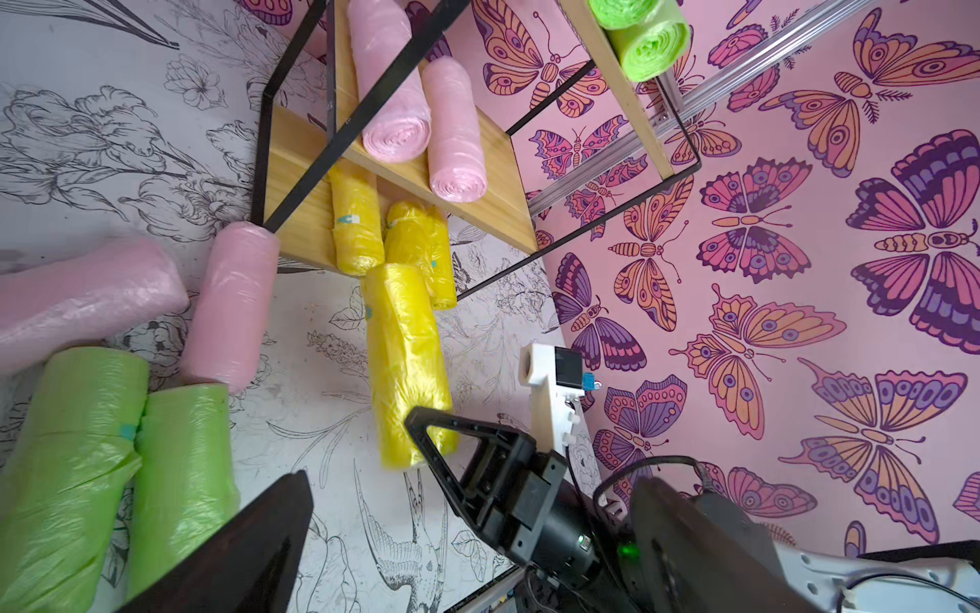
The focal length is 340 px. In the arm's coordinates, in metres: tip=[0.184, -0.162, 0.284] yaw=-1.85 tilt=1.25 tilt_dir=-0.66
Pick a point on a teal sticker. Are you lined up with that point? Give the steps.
Teal sticker: at (348, 219)
Spot straight below the gripper: (190, 534)
Offset right in the picture ≈ 0.028 m
Offset up in the picture ≈ 0.291 m
Picture right, in the arm's axes = (cos(yaw), sin(yaw)) = (cos(-1.85), sin(-1.85)) = (-0.276, -0.961)
Picture up, in the arm's axes = (-sin(yaw), cos(yaw)) = (0.961, -0.276)
Move = offset right × picture right + offset up × picture up = 0.028 × (-0.276, -0.961) + 0.291 × (0.961, -0.276) = (0.272, -0.107) m
Target = tip + move = (0.184, -0.162) + (0.272, -0.107) = (0.456, -0.269) m
Length of the move = √(0.272² + (-0.107)²) = 0.292 m
Lined up (within 0.02 m)? 0.292 ≥ 0.02, so no
